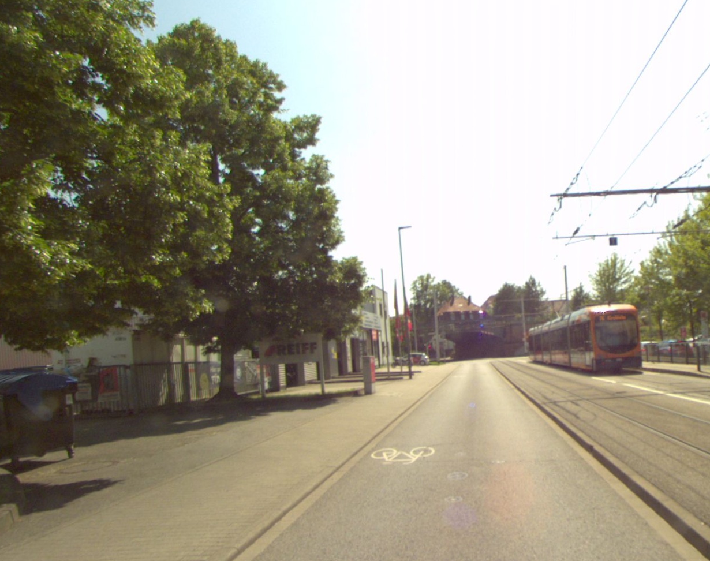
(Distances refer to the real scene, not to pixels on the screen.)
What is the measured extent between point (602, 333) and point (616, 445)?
699 inches

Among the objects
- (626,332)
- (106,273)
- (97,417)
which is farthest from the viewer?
(626,332)

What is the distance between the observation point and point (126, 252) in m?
8.23

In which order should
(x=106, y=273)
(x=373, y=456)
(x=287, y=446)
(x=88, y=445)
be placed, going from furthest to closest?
(x=88, y=445) > (x=287, y=446) > (x=373, y=456) > (x=106, y=273)

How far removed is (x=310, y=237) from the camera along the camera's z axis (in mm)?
20725

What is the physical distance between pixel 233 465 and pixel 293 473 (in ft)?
4.55

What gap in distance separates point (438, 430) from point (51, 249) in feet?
24.1

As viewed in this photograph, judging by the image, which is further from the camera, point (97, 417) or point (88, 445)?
point (97, 417)

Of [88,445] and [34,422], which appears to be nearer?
[34,422]

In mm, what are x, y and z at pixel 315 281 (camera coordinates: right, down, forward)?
(-1057, 95, 18322)

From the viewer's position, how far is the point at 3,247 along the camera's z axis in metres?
5.68

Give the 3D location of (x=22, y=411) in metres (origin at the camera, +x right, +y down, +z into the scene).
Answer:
(-4.77, 2.04, 9.07)

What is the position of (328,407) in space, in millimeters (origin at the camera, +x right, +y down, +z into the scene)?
(-685, 3924, 16486)

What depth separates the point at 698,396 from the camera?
11.7 meters

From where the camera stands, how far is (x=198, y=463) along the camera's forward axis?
28.5ft

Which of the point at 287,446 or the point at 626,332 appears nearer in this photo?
the point at 287,446

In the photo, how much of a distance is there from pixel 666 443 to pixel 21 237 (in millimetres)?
8187

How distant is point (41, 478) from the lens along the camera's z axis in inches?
353

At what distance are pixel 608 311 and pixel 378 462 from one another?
1782cm

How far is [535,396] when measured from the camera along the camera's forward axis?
52.0ft

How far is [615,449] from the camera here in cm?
681

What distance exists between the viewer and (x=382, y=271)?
3263cm

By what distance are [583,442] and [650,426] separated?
190 cm
